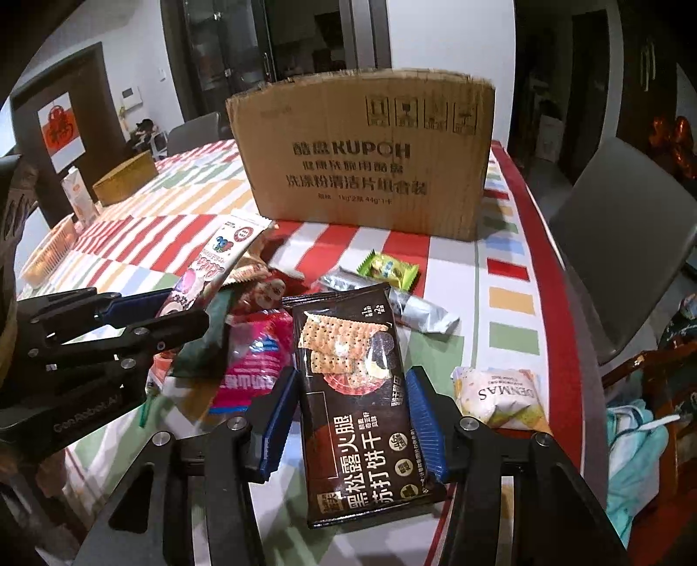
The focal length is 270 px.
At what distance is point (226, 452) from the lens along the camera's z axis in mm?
61

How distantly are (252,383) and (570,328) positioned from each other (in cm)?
23.1

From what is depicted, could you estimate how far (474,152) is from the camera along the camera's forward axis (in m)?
0.163

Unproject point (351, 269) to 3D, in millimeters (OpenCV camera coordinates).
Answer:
(-1, -26, 224)

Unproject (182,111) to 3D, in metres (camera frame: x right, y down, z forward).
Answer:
(-1.277, -1.415, 1.333)

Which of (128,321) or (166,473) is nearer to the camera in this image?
(166,473)

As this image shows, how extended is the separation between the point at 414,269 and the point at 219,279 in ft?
0.468

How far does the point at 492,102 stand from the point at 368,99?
0.089m

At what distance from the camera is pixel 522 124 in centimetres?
240.5

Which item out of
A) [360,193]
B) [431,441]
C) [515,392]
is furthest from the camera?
[360,193]

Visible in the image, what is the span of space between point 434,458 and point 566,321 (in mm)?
177

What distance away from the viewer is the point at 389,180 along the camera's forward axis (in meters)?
0.209

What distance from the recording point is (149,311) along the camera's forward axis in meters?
0.136

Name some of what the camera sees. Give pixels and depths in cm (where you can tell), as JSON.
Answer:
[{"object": "grey chair", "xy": [631, 243]}, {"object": "black cracker pack", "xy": [348, 348], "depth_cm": 12.5}, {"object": "silver bar", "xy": [417, 311], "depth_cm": 17.1}, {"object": "green candy", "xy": [387, 270], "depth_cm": 20.2}]

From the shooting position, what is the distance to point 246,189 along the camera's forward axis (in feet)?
1.204

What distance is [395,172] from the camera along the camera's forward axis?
0.658 feet

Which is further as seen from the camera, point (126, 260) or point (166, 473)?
point (126, 260)

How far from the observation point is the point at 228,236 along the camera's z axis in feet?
0.521
